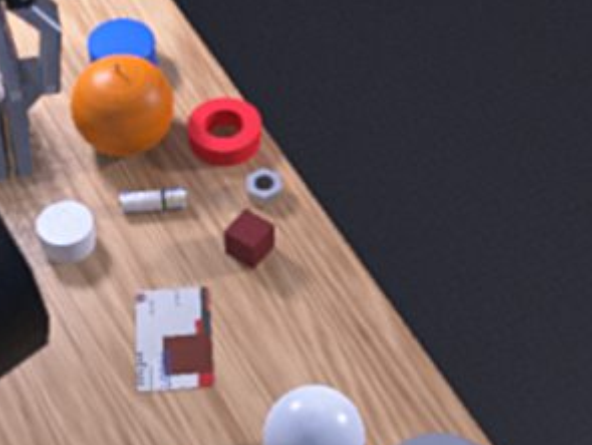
Which is nearest the camera out of the surface at (263, 109) and the cube at (249, 239)?
The cube at (249, 239).

Who's farther from the camera here, the cap at (67, 231) or the surface at (500, 137)?
The surface at (500, 137).

So how far away from us is the surface at (334, 281) in this picture?
107.6 cm.

From the viewpoint of this shot, is the surface at (75, 105) under 160 cm away?
Yes.

Range to the surface at (227, 231)?
107.1 cm.

Checking: how far is the surface at (111, 73) from my camera right now?
110.6 cm.

Less than 300 cm from the camera: is that where the surface at (147, 115) is?
Yes.

How far off is the cube at (249, 239) from the cap at (67, 231)?
13.6 cm.

